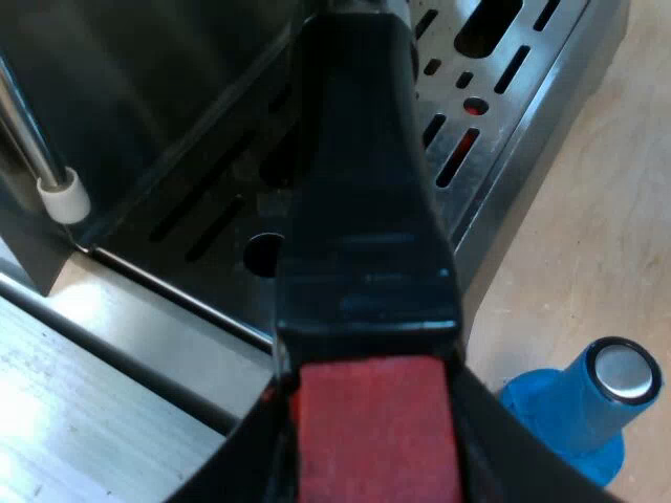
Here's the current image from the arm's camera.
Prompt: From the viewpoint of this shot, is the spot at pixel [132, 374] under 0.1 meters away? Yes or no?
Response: no

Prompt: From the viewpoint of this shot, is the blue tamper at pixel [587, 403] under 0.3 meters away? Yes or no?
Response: yes

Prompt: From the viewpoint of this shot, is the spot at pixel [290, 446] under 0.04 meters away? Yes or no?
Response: no

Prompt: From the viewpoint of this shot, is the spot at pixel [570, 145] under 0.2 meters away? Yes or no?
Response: no

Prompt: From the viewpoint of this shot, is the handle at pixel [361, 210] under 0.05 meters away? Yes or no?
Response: no

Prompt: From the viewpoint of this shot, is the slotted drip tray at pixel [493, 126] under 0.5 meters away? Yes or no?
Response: yes

